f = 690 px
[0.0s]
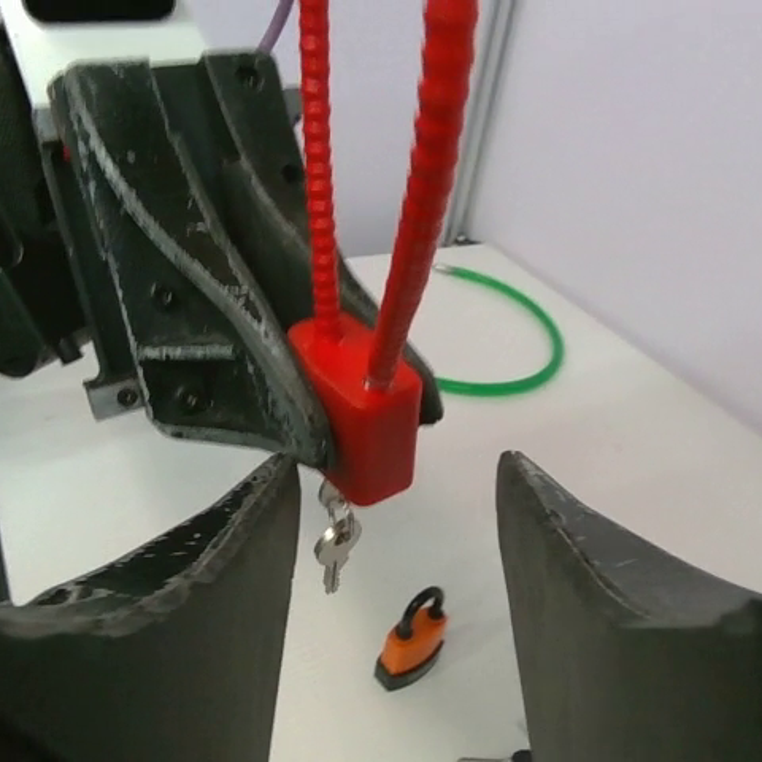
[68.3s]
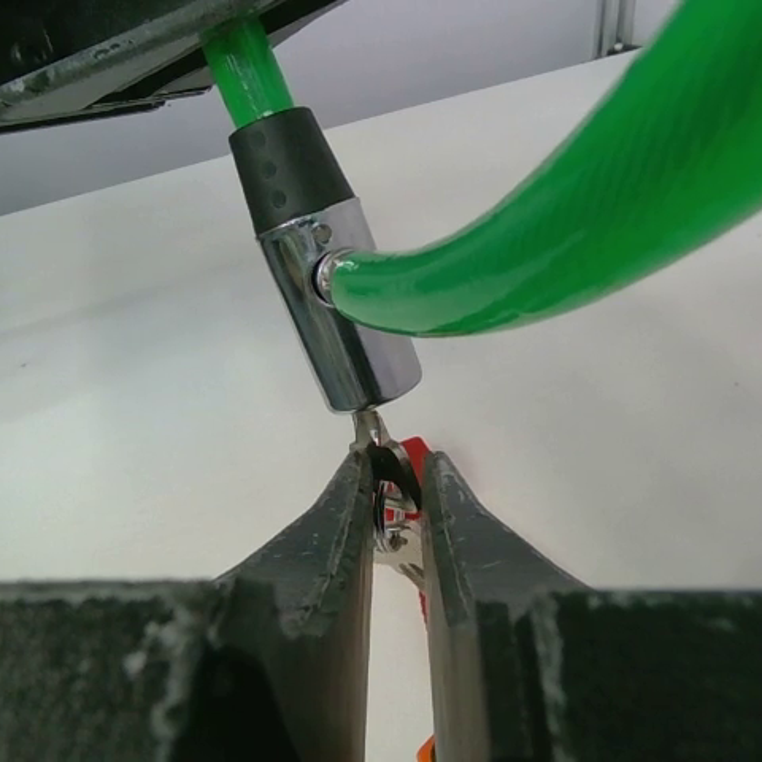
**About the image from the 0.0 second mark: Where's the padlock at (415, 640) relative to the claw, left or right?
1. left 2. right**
2. right

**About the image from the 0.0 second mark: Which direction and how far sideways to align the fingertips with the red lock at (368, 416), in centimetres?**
0.5cm to the left

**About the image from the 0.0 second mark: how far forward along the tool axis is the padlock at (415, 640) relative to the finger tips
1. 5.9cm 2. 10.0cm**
1. 5.9cm

